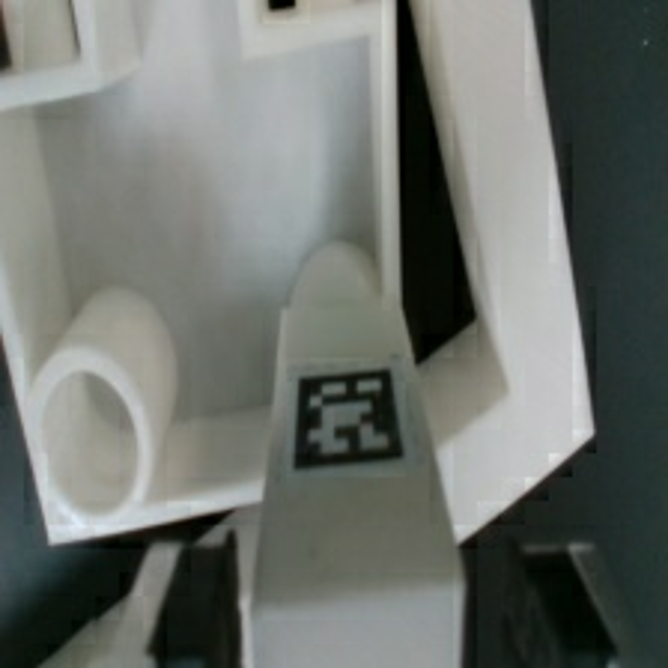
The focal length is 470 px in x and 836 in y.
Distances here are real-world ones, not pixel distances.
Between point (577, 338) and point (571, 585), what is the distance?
0.060 metres

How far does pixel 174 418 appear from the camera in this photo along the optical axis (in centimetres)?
15.6

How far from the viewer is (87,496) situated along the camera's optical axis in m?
0.134

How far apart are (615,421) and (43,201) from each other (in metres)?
0.190

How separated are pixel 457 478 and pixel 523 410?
2.1cm

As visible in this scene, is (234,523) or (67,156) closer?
(67,156)

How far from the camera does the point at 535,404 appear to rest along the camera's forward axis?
131 millimetres

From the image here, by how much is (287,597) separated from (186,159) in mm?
94

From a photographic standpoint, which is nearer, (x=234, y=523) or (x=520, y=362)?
(x=520, y=362)

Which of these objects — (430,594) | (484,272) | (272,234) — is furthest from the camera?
(272,234)

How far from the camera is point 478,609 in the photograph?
0.185 metres

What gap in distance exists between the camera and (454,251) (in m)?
0.151

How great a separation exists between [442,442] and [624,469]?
0.086m

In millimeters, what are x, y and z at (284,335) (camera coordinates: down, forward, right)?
(1, 115, -13)

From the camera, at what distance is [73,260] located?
0.467 feet

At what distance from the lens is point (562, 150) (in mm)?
146

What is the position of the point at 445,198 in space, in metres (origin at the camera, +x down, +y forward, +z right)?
(-0.023, 0.147, 0.033)

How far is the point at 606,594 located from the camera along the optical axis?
0.077 m

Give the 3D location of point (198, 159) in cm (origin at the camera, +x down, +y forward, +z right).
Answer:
(-2.8, 13.9, -4.1)

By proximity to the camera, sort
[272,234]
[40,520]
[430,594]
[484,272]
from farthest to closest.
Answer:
[40,520] > [272,234] > [484,272] > [430,594]

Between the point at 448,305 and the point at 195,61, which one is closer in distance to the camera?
the point at 195,61

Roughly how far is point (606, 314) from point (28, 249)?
0.578 feet

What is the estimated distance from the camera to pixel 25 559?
16.9 centimetres
